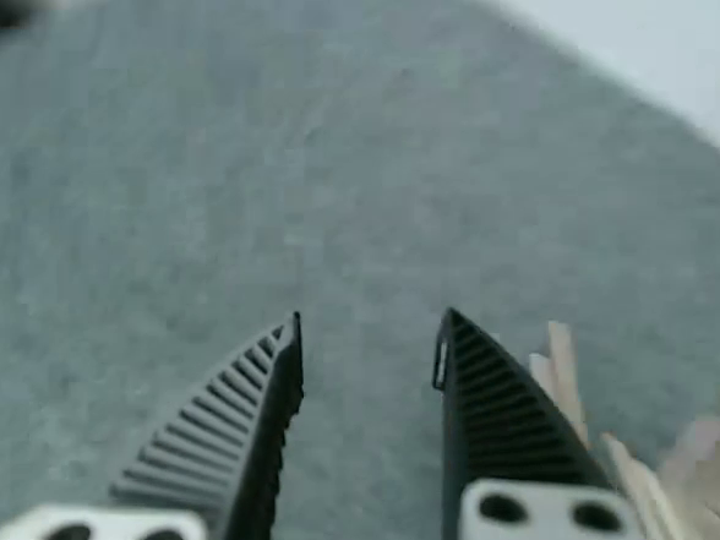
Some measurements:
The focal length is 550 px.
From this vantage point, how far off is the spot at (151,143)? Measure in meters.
0.348 m.
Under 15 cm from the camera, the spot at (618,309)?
No.
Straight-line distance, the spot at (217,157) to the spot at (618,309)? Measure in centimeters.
26.4 cm.
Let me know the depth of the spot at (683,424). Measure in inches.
12.1 in.
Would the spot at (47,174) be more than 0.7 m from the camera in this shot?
No.
